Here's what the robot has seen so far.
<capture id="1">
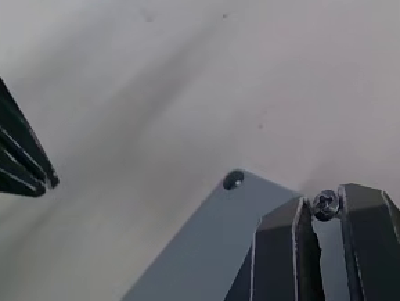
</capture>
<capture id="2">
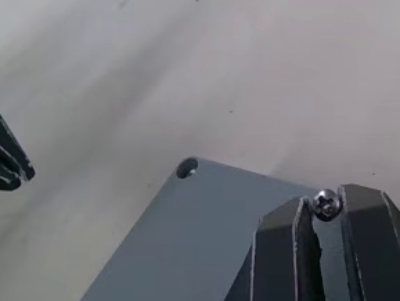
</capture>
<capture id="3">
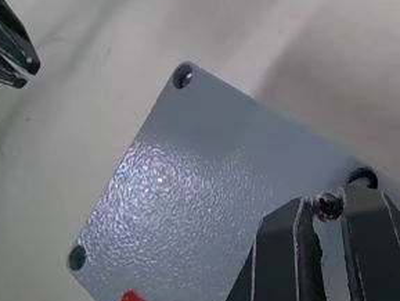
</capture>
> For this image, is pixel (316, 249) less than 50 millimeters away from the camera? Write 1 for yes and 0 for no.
0
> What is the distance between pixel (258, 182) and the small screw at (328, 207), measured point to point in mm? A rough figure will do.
Approximately 20 millimeters
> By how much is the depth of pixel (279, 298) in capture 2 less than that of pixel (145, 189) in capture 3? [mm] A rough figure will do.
82 millimeters
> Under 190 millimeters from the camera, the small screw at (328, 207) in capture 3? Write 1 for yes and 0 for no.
1
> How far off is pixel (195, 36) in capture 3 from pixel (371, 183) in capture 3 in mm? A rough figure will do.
Approximately 145 millimeters
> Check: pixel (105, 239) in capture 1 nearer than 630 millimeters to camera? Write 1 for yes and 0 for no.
1
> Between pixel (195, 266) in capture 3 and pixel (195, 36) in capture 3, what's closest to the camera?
Pixel (195, 266) in capture 3
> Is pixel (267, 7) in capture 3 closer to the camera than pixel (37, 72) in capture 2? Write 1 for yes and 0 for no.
1
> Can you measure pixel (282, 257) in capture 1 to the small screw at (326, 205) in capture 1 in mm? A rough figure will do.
Approximately 36 millimeters
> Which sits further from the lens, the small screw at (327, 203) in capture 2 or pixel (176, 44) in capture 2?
Pixel (176, 44) in capture 2
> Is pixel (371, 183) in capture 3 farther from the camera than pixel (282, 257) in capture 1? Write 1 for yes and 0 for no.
1
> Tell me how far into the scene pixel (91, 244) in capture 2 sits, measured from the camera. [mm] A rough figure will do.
Approximately 243 millimeters
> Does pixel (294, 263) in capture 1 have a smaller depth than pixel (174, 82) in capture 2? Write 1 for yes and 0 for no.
1
